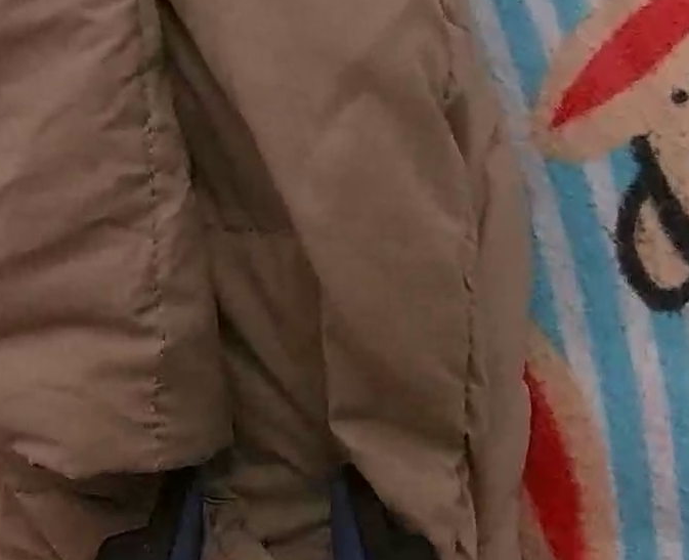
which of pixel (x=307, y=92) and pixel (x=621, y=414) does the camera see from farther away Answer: Pixel (x=621, y=414).
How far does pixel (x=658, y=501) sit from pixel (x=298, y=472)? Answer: 76 mm.
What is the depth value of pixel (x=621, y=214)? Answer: 126 mm.
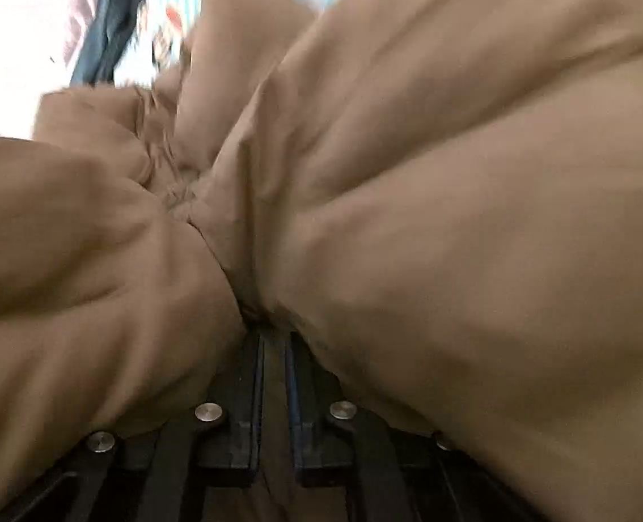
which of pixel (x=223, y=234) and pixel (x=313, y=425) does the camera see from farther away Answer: Pixel (x=223, y=234).
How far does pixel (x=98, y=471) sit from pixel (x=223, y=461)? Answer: 27 mm.
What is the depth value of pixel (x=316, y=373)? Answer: 90 mm.
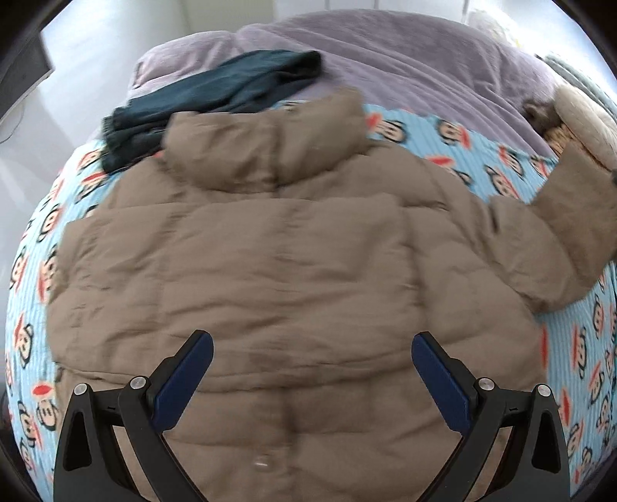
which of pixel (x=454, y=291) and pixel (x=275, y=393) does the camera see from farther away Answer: Pixel (x=454, y=291).
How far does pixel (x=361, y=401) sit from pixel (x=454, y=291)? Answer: 112 mm.
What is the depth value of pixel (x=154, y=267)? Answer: 163 mm.
